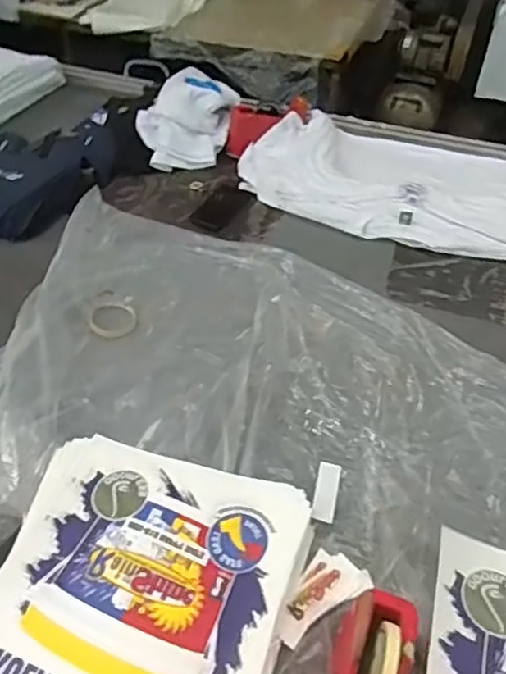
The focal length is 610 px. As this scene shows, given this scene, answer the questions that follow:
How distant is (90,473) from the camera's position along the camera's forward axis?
842 millimetres

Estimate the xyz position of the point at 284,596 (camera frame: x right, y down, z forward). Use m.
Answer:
(0.037, 0.309, 0.733)

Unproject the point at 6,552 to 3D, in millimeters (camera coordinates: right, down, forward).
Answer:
(-311, 271, 771)

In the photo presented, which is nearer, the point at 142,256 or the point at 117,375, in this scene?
the point at 117,375

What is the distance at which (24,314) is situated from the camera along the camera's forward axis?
106.4cm

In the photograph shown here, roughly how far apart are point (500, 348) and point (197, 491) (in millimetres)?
595

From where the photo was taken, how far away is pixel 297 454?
0.890 meters

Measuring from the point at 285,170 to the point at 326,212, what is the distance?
0.522 ft

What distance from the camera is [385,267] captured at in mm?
1232

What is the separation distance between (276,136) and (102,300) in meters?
0.648

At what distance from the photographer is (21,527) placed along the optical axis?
0.790m

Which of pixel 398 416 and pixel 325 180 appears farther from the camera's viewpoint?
pixel 325 180

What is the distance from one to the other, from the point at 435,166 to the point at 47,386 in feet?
3.360

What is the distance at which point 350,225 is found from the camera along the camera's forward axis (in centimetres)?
131.1

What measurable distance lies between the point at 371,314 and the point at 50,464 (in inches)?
23.26

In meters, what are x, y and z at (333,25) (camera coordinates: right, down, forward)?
(0.322, -1.249, 2.429)

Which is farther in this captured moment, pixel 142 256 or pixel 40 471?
pixel 142 256

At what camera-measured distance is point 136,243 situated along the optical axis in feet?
4.042

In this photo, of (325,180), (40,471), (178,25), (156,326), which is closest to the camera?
(40,471)

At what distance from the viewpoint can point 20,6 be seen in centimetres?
243.9

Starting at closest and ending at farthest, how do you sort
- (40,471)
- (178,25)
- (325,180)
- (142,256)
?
(40,471) → (142,256) → (325,180) → (178,25)

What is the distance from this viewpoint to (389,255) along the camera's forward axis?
1259 millimetres

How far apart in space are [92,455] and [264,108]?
0.991 m
